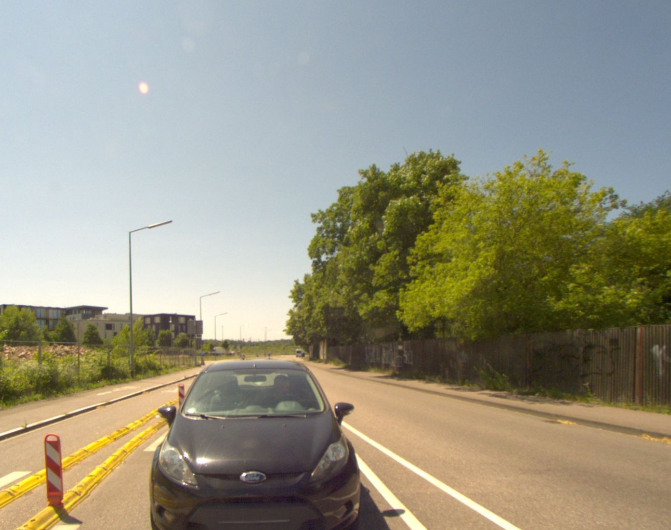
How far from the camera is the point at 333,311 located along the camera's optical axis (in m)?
32.5

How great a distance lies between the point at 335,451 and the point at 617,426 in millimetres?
8975

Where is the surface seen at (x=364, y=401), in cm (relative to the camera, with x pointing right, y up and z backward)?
(93, -457, -1455)

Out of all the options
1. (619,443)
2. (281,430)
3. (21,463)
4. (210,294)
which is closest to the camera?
(281,430)

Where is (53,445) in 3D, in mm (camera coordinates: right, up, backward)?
(-5337, -3318, -7121)

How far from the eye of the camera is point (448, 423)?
33.7ft

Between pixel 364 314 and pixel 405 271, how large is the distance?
10.7 feet

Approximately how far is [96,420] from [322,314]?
23.6 metres

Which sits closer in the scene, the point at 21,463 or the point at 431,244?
the point at 21,463

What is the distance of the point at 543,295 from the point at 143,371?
21575 mm

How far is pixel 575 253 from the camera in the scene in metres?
15.4

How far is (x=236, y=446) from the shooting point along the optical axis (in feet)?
10.6

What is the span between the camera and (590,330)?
14.6m

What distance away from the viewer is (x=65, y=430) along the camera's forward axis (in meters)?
8.60

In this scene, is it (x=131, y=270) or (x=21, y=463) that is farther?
(x=131, y=270)

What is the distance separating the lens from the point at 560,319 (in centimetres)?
1480

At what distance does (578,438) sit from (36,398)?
49.2 feet

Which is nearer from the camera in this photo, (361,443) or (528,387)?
(361,443)

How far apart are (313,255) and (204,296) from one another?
830 inches

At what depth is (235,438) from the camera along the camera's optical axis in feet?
10.9

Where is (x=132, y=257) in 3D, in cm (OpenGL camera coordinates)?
(-1130, 53, -2341)

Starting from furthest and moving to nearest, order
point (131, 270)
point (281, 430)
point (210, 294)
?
1. point (210, 294)
2. point (131, 270)
3. point (281, 430)

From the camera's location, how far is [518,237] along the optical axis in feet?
53.4
